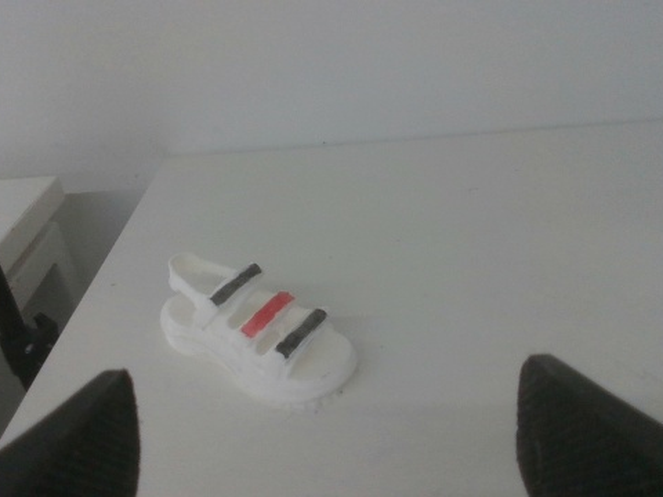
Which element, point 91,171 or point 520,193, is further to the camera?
point 91,171

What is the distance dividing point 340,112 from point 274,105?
0.218 feet

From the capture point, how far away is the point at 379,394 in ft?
1.096

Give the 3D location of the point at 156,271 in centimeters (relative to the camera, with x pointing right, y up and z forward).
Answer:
(-13.2, -1.7, 47.1)

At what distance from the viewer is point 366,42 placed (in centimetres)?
58.8

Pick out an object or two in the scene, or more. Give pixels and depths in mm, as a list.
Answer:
- shoe [261,332]: 339 mm

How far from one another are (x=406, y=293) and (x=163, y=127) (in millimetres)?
354

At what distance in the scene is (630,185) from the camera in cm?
50.4

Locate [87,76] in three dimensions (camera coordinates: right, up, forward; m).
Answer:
(-0.240, 0.170, 0.615)

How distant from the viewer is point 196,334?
371 mm

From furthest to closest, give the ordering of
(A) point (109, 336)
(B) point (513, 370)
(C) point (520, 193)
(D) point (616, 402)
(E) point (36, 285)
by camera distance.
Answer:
(E) point (36, 285) → (C) point (520, 193) → (A) point (109, 336) → (B) point (513, 370) → (D) point (616, 402)

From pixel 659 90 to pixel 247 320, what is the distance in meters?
0.482

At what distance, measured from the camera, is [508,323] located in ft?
1.226

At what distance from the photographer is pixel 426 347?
364 mm

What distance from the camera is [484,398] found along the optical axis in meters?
0.325

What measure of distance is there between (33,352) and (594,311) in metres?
0.397

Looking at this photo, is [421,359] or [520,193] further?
[520,193]

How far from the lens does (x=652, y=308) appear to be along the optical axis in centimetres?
37.1
